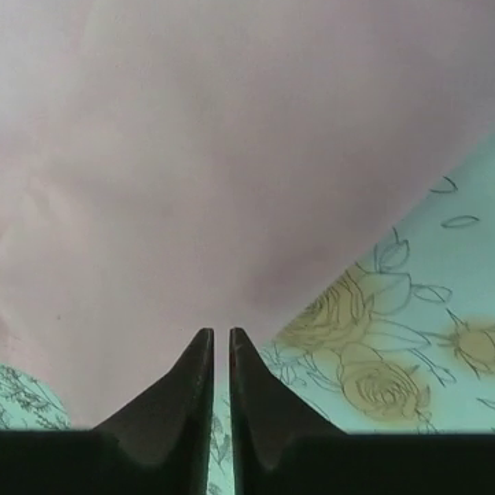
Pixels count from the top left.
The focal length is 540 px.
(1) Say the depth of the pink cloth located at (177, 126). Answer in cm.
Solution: 16.2 cm
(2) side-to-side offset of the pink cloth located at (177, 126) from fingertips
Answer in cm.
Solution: left by 1.3 cm
